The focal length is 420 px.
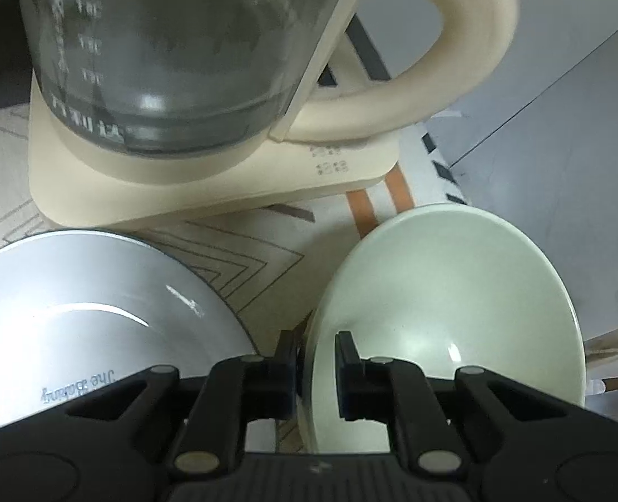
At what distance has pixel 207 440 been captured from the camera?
6.6cm

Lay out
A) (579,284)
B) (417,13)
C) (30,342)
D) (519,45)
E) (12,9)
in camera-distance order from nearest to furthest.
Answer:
1. (30,342)
2. (12,9)
3. (417,13)
4. (519,45)
5. (579,284)

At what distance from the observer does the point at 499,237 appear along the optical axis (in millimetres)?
185

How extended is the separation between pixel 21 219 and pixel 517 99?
846mm

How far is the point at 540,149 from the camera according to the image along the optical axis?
0.767 meters

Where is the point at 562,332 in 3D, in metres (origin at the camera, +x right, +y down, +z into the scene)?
(0.129, 0.043, 0.180)

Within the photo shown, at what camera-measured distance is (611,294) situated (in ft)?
2.223

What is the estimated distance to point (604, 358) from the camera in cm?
49.3

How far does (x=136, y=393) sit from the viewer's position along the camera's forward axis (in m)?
0.088

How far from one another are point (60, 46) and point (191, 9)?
0.051 m

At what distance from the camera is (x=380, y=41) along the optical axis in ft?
1.443

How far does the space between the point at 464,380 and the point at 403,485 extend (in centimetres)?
4.5

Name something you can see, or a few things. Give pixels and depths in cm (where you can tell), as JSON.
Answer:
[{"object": "white plate", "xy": [73, 333], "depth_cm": 18.1}, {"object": "pale green bowl", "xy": [451, 294], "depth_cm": 20.9}, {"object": "glass kettle", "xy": [167, 39]}]

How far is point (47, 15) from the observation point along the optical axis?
103 mm

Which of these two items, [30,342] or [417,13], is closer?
[30,342]

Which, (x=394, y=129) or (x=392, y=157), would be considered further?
(x=392, y=157)

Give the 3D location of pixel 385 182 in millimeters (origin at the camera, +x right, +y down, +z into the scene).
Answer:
(53, -47, 282)

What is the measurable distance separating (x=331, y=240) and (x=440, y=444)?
19.4 centimetres
